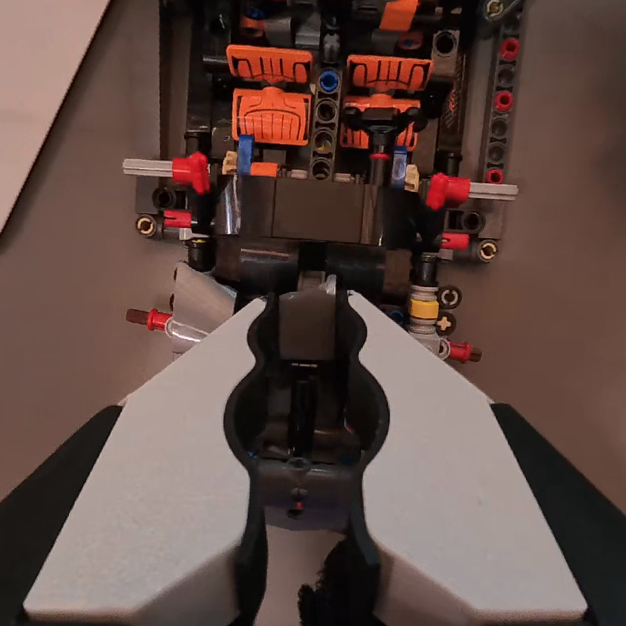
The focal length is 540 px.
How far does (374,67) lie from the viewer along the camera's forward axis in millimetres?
158

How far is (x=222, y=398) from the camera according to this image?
95mm

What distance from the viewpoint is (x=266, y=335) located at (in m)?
0.120

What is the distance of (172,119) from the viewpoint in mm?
189

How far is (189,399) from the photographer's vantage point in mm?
94

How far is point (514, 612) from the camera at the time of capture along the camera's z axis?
60 mm
